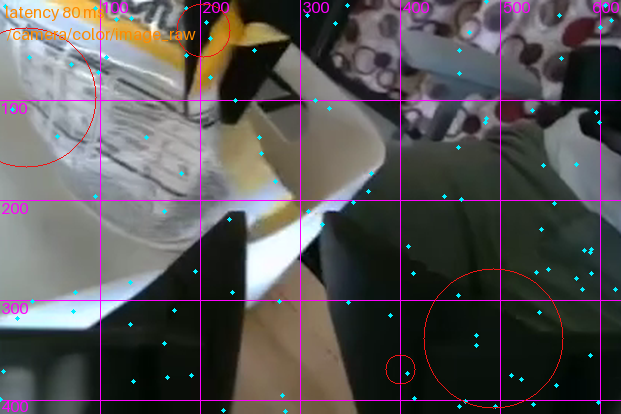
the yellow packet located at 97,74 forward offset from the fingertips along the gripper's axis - 0.05 m
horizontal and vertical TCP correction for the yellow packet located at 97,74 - Left: 0.06 m, up: 0.03 m
